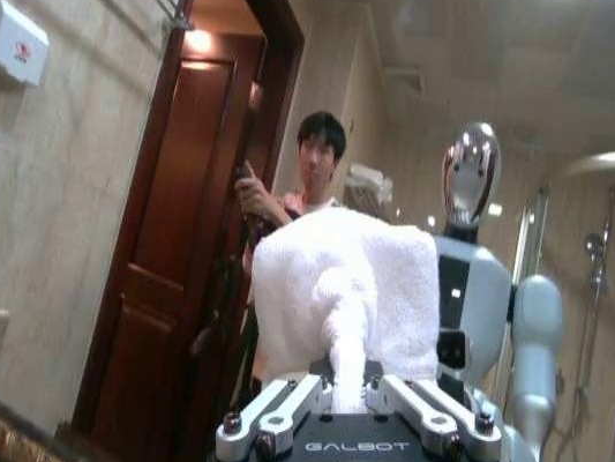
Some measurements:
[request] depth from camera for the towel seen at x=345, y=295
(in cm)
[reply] 18.3 cm
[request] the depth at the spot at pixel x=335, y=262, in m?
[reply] 0.196 m
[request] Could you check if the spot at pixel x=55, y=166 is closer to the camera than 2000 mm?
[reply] Yes
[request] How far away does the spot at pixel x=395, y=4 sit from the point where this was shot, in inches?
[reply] 73.3 in
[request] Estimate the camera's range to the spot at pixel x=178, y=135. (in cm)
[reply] 201.7 cm
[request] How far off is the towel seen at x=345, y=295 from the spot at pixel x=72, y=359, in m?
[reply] 1.139 m
